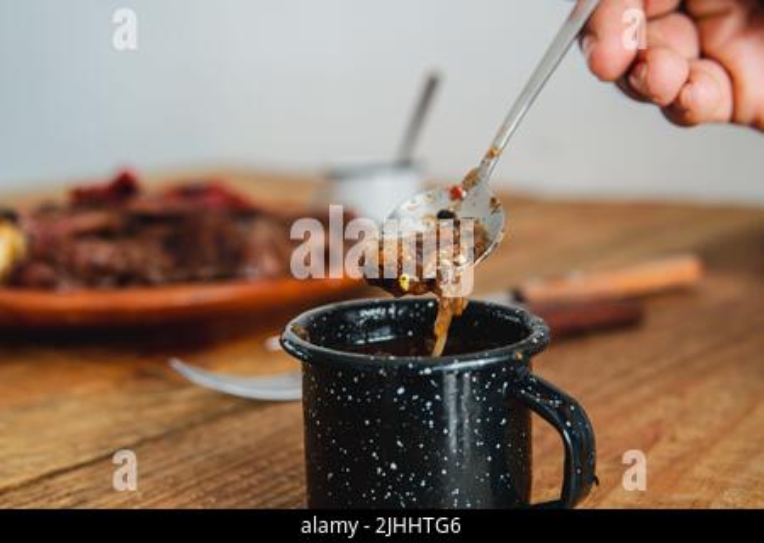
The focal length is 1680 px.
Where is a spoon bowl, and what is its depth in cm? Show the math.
Pixel: (455, 209)
Endpoints: (398, 207), (505, 219)
Size in pixels = √((505 - 398)² + (219 - 207)²) = 108 px
Real size ≈ 3.8 cm
Depth = focal length × real size / size in pixels = 1680 × 3.8 / 108 = 59.1 cm
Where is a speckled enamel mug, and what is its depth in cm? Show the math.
Pixel: (428, 408)
Endpoints: (303, 384), (591, 442)
Size in pixels = √((591 - 303)² + (442 - 384)²) = 294 px
Real size ≈ 8.8 cm
Depth = focal length × real size / size in pixels = 1680 × 8.8 / 294 = 50.3 cm
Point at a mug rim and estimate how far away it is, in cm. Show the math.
Pixel: (416, 362)
Endpoints: (280, 341), (545, 341)
Size in pixels = 545 - 280 = 265 px
Real size ≈ 7.9 cm
Depth = focal length × real size / size in pixels = 1680 × 7.9 / 265 = 50.1 cm
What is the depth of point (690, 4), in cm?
69.0
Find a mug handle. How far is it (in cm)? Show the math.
Pixel: (567, 431)
Endpoints: (525, 369), (586, 494)
Size in pixels = √((586 - 525)² + (494 - 369)²) = 139 px
Real size ≈ 4.1 cm
Depth = focal length × real size / size in pixels = 1680 × 4.1 / 139 = 49.6 cm
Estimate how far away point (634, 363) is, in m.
0.711
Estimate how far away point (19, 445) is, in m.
0.622
